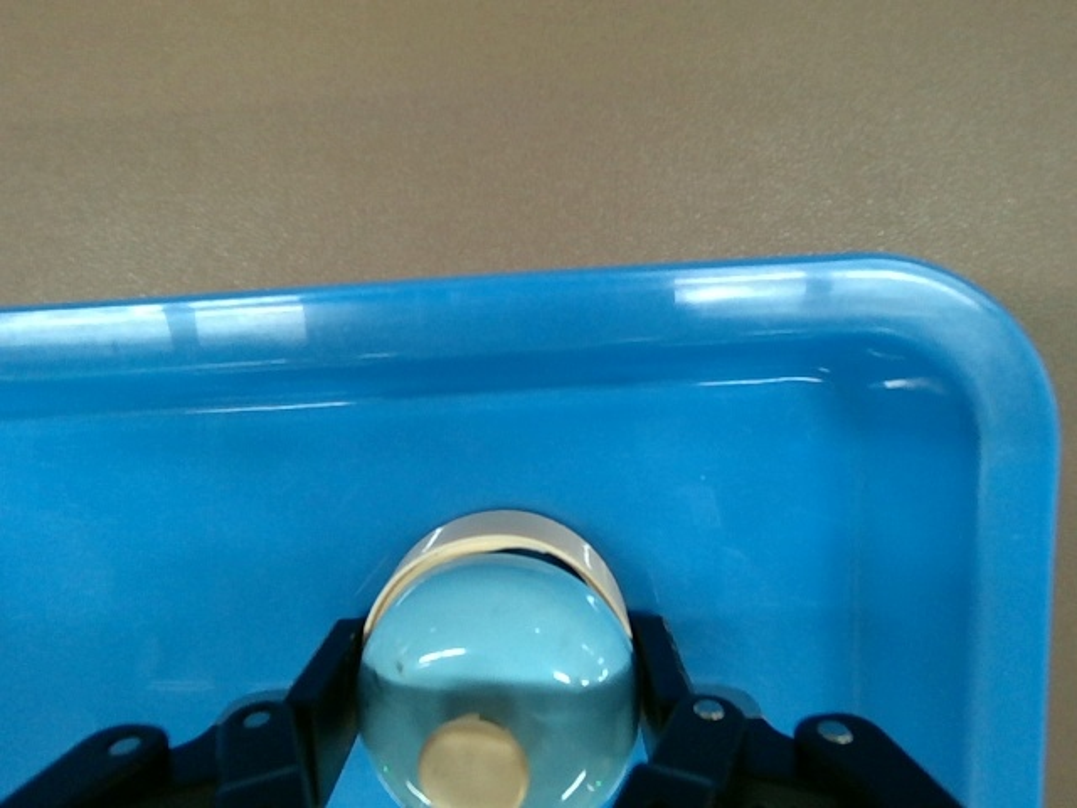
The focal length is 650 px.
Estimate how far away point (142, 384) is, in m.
0.127
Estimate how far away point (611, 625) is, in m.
0.128
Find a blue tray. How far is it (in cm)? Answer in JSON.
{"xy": [507, 310], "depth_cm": 11.3}
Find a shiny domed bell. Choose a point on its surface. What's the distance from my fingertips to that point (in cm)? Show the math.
Where the fingertips would meet: pixel (499, 643), depth ≈ 16.4 cm
Shiny domed bell: pixel (507, 707), depth ≈ 11.6 cm
Ahead = object depth - fingertip depth = 11.6 - 16.4 = -4.8 cm
Right of the fingertips ≈ 0.5 cm
Down from the fingertips ≈ -0.6 cm
Straight-line distance = √(ahead² + right² + down²) = √((-4.8)² + 0.5² + (-0.6)²) = 4.9 cm
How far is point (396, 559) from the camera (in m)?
0.153
